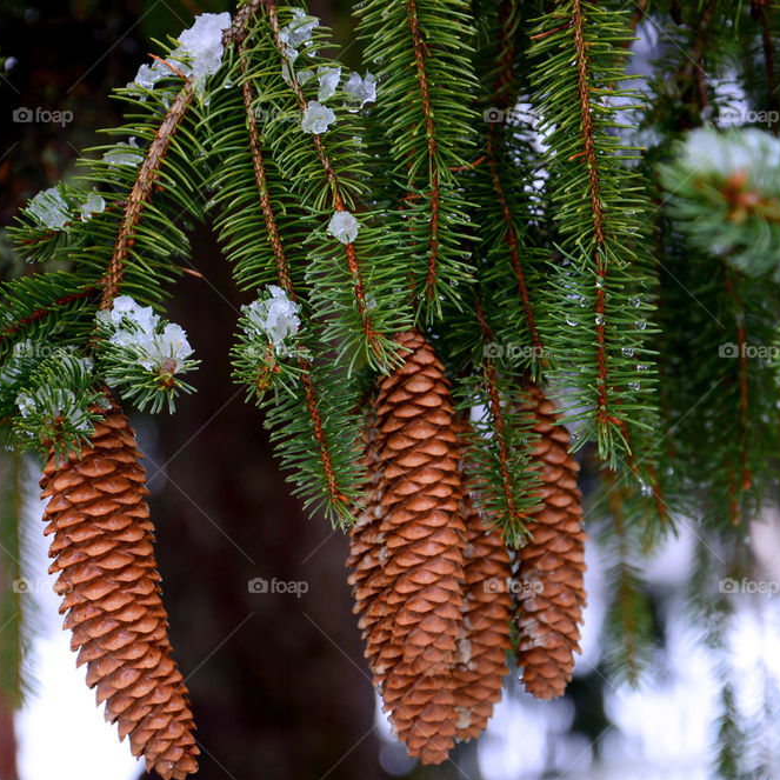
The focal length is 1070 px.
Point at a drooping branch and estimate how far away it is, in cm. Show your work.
Position in the image: (288, 290)
Edge pixels: (271, 11), (334, 501)
Size in pixels = √((334 - 271)² + (501 - 11)²) = 494 px
Actual size ≈ 16.8 cm
Depth = focal length · actual size / size in pixels = 1070 · 16.8 / 494 = 36.4 cm
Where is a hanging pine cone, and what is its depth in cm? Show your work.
Position in the image: (420, 551)
Edge pixels: (417, 332), (424, 759)
Size in pixels = √((424 - 417)² + (759 - 332)²) = 427 px
Actual size ≈ 14.8 cm
Depth = focal length · actual size / size in pixels = 1070 · 14.8 / 427 = 37.1 cm
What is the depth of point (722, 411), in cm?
51.1
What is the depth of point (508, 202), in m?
0.41
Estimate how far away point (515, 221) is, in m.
0.41
